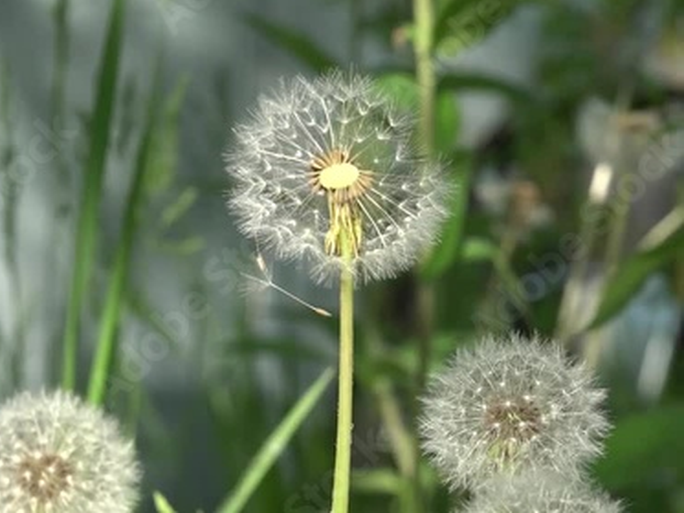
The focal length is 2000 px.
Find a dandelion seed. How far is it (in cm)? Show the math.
Location: (334, 180)
Edges: (252, 114), (424, 246)
Apparent span = sqrt((424 - 252)**2 + (246 - 114)**2) = 217 px
Physical span ~ 4.4 cm
Depth = focal length * physical span / apparent span = 2000 * 4.4 / 217 = 40.6 cm
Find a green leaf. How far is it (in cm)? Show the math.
Location: (121, 257)
Edges: (96, 403), (158, 63)
Apparent span = sqrt((158 - 96)**2 + (403 - 63)**2) = 346 px
Physical span ~ 9.4 cm
Depth = focal length * physical span / apparent span = 2000 * 9.4 / 346 = 54.3 cm
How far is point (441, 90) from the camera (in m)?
0.70
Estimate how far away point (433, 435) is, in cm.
40.1
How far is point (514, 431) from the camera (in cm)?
39.8
